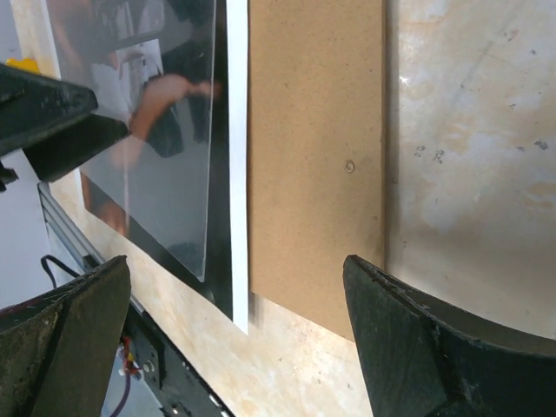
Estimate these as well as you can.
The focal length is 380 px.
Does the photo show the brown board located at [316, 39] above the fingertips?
yes
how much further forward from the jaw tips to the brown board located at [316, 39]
0.065 meters
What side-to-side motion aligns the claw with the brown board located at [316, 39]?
right by 0.031 meters
